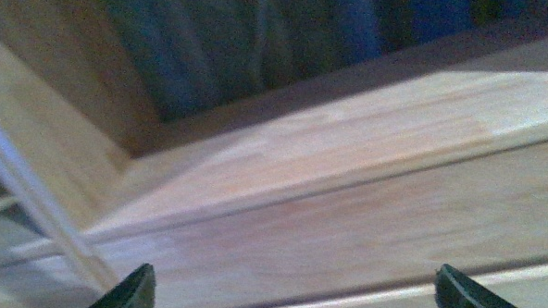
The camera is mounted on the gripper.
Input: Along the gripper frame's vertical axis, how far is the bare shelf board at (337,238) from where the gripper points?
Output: down by 152 millimetres
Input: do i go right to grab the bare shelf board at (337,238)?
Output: yes
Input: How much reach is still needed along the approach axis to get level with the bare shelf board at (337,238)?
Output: 223 millimetres
